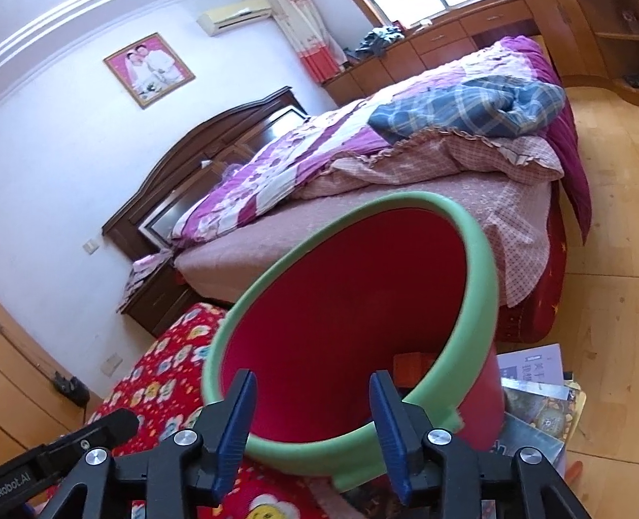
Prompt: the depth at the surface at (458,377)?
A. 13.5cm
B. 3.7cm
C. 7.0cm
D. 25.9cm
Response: A.

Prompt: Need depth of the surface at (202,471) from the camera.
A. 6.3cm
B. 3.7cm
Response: A.

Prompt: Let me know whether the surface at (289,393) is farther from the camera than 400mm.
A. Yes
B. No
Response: B.

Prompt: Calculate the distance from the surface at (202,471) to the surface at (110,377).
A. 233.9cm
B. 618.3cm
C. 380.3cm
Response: A.

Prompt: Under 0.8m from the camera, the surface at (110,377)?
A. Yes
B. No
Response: B.

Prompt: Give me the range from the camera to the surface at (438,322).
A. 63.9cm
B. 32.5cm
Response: B.

